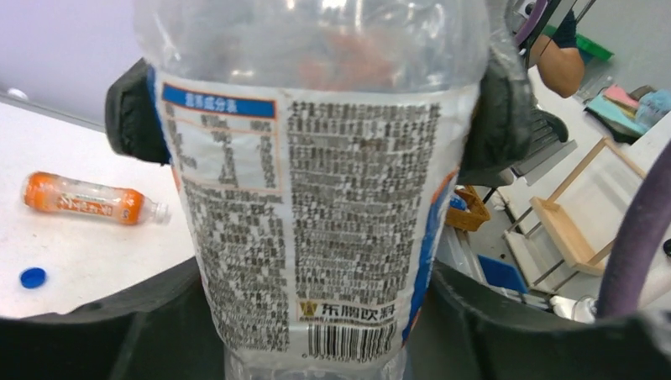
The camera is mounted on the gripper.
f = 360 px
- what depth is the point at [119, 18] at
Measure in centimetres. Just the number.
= 75.1
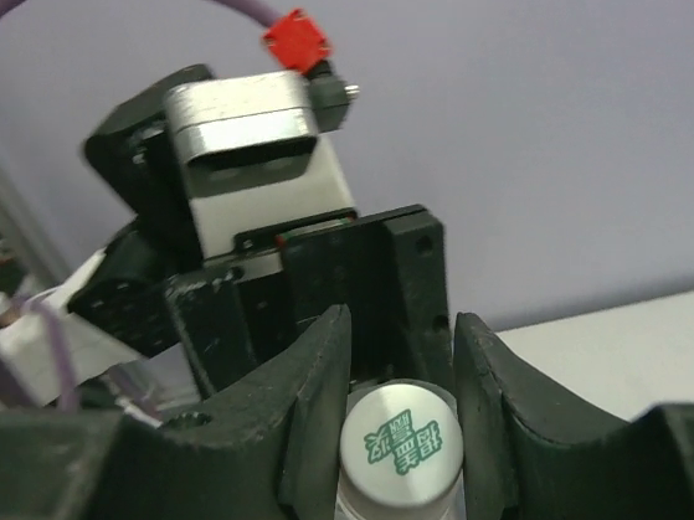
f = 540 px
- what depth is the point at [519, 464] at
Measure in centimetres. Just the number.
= 6.5
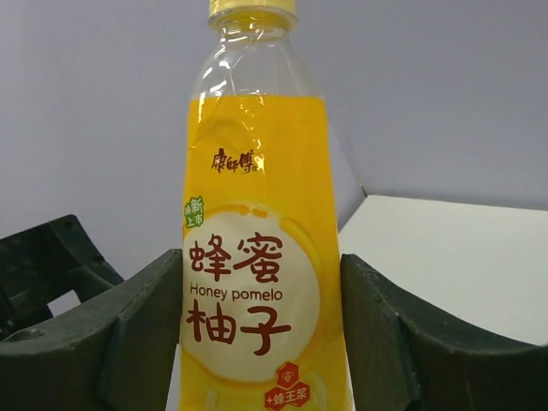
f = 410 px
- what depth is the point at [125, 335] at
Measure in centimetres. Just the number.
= 8.3
